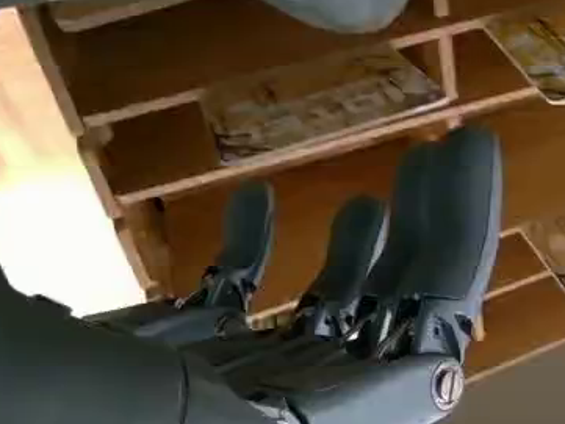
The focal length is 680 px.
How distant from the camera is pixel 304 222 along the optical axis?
0.265m

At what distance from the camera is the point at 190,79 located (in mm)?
184

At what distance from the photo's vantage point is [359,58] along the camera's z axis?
0.583 feet

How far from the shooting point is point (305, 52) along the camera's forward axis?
0.184m

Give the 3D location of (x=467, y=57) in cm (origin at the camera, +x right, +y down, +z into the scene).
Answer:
(6.1, -5.2, 21.9)

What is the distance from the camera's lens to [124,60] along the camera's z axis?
19.1cm

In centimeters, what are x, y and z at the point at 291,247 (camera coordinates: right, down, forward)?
(0.5, 1.4, 25.7)

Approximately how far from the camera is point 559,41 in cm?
17.7

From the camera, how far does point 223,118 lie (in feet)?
0.556

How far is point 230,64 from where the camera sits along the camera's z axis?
0.185m

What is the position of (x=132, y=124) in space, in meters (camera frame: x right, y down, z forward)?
(-0.043, -0.026, 0.212)

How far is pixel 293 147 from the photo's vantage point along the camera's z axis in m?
0.155
